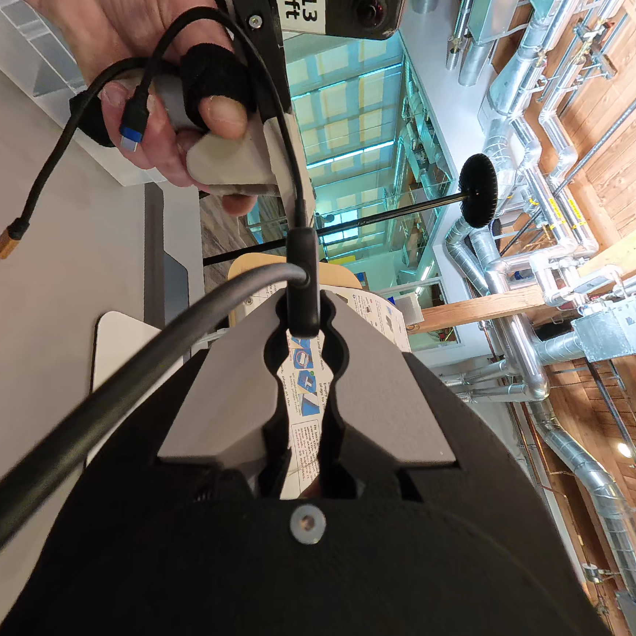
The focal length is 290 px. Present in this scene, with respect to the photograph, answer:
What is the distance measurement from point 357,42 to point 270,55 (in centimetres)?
589.5

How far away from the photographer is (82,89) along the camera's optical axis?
307 millimetres

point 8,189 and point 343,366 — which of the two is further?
point 8,189

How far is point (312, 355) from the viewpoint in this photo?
39.2 centimetres

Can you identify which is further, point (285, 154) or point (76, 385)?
point (76, 385)

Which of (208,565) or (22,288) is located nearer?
(208,565)

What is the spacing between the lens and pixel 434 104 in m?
3.38

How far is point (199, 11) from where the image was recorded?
12.7cm

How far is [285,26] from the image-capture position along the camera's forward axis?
19.4 centimetres

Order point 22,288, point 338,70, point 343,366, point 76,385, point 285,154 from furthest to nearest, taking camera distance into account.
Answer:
point 338,70, point 76,385, point 22,288, point 285,154, point 343,366

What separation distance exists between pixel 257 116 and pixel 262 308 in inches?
4.01

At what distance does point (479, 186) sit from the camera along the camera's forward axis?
5.607 ft

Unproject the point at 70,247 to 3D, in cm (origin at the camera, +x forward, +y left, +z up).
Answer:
(32.2, 27.9, 7.9)

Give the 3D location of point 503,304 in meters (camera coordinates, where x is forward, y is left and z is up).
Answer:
(2.626, -1.604, 0.113)

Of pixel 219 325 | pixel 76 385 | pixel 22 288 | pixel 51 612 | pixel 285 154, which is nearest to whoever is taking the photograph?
pixel 51 612

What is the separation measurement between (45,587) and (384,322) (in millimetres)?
508

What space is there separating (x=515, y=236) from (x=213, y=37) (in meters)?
3.90

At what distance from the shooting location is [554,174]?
8.814ft

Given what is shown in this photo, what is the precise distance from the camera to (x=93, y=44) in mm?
153

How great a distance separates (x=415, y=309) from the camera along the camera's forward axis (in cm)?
163.6

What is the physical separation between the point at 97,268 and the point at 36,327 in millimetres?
112

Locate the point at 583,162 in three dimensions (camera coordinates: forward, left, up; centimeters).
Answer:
(233.2, -200.6, 117.0)

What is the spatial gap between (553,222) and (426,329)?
1.32 m
